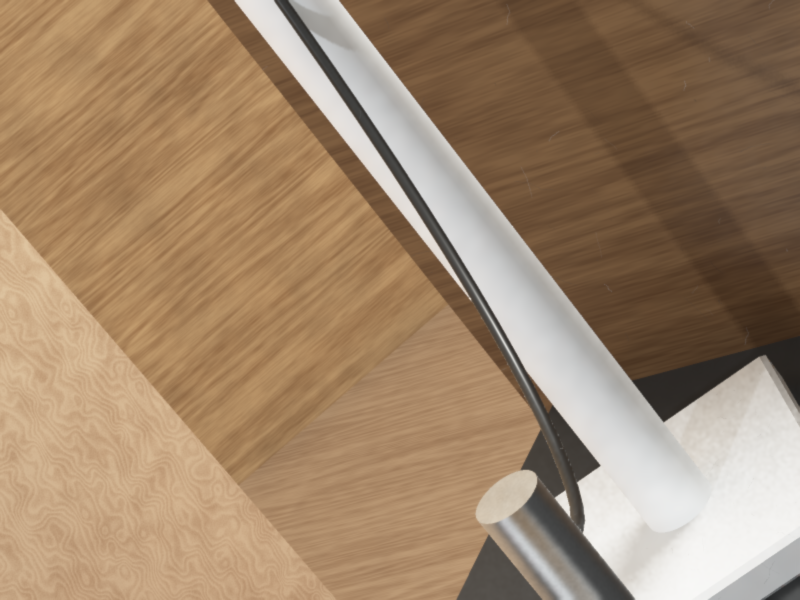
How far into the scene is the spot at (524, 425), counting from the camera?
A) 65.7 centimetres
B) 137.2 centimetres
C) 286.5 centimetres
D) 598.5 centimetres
C
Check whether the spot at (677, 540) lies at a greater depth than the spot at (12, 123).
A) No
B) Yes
A
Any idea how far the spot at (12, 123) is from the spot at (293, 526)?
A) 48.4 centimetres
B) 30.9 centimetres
A
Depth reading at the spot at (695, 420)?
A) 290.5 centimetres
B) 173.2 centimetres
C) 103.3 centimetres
C
